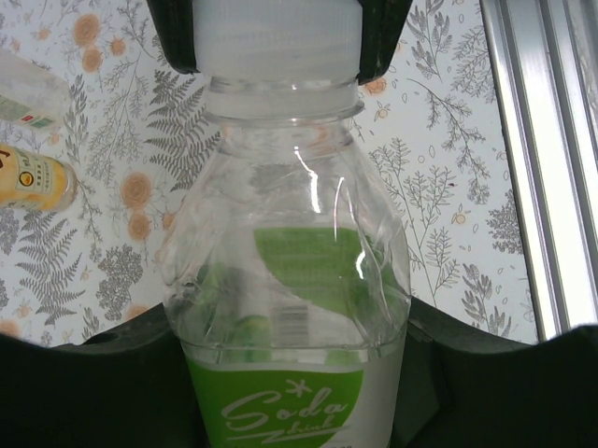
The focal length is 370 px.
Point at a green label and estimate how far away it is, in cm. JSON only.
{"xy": [252, 408], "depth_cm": 7.6}
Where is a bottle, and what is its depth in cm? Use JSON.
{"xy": [35, 182], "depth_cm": 37.9}
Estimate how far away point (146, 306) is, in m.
0.39
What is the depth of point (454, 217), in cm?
31.7
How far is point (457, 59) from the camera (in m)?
0.32
